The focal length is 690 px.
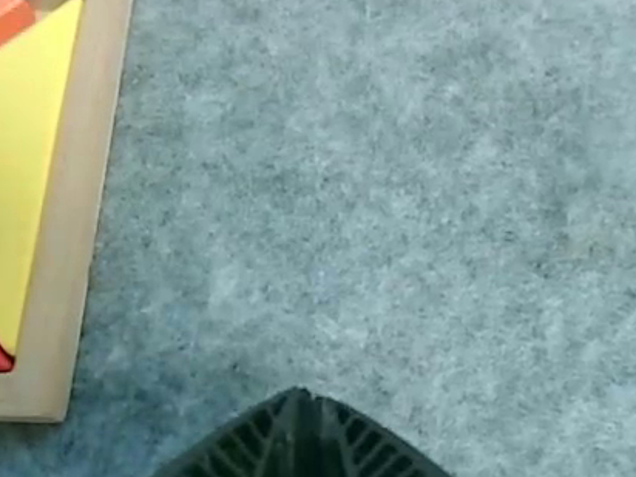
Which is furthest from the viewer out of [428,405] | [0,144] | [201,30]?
[201,30]

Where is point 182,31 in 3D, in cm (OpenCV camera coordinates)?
(-3.6, -5.6, 19.5)

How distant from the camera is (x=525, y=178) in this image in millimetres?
171

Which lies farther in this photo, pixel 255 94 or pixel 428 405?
pixel 255 94

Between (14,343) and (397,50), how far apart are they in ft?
0.389

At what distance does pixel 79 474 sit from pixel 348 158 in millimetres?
96

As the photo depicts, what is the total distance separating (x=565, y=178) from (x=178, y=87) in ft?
0.336

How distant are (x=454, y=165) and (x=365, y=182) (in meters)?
0.023

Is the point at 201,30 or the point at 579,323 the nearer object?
the point at 579,323

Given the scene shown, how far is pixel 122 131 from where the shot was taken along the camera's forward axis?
0.184m

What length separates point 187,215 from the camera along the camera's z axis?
174mm

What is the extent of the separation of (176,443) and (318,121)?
0.086 m

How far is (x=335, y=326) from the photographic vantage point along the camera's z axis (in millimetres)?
160

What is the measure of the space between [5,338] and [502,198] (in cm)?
11.9

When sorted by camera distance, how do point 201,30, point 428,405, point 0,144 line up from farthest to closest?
1. point 201,30
2. point 0,144
3. point 428,405

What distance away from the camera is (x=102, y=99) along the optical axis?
180mm

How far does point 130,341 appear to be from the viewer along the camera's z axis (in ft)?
0.532

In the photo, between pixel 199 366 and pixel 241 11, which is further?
pixel 241 11

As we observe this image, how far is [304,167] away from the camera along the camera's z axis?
0.176 m

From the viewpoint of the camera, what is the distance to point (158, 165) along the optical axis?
0.589 ft

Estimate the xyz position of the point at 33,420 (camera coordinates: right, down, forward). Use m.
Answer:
(-0.061, 0.039, 0.152)

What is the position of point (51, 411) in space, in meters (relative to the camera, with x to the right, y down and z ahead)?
(-0.057, 0.037, 0.151)

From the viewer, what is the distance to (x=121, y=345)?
0.162 m
